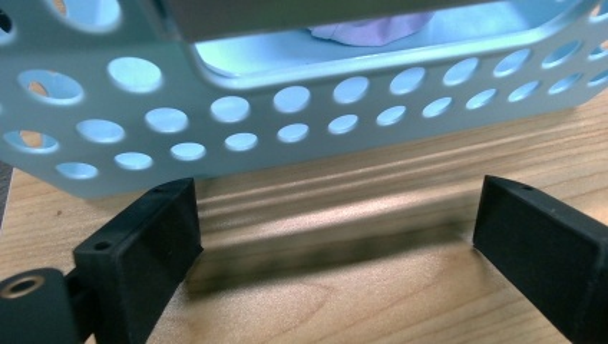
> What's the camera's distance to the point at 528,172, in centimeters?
approx. 11.0 cm
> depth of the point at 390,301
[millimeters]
approx. 91 mm
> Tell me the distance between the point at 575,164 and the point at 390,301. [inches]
approx. 3.4 in
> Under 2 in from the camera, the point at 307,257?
no
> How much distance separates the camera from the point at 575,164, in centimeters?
approx. 11.2 cm
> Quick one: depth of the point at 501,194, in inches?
approx. 3.0 in
